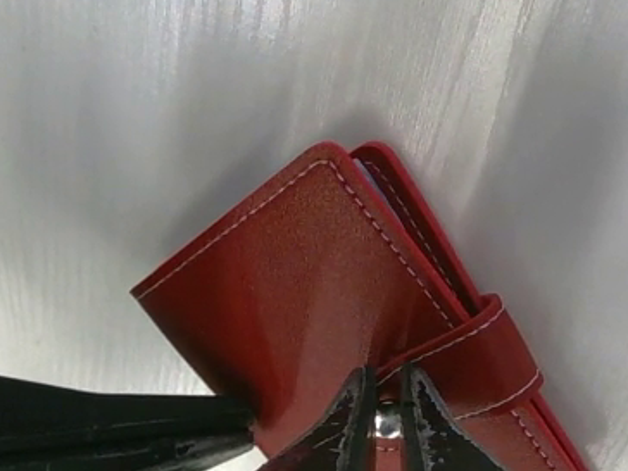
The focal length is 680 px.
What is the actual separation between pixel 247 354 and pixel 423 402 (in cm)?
6.1

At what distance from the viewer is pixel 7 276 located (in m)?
0.21

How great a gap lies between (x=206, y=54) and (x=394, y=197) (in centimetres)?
5.3

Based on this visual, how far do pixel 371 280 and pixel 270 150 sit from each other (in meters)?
0.04

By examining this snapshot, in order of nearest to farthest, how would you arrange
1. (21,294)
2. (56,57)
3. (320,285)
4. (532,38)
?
(532,38)
(320,285)
(56,57)
(21,294)

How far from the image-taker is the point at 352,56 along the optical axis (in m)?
0.14

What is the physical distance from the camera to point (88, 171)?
0.602 ft

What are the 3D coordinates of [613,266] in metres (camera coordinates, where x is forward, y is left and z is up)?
(0.132, -0.061, -0.006)

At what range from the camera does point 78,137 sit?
0.591 ft

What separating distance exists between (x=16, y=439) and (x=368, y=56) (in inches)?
3.89

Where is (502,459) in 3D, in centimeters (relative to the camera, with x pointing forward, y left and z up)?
(14.4, -4.2, -5.0)

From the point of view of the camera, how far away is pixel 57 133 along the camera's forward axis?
0.599 feet

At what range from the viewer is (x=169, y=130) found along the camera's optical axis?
0.17 m

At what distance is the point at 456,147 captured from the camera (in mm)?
138

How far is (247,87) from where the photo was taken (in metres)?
0.15

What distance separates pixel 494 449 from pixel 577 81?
0.260ft

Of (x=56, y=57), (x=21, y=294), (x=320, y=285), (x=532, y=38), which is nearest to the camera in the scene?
(x=532, y=38)

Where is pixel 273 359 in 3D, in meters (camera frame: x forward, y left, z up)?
(0.161, 0.009, -0.029)

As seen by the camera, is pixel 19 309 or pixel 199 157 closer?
pixel 199 157

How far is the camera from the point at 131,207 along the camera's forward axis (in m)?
0.18

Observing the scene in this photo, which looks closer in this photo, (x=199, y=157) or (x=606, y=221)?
(x=606, y=221)

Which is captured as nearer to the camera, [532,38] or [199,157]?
[532,38]

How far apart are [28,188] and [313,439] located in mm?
130
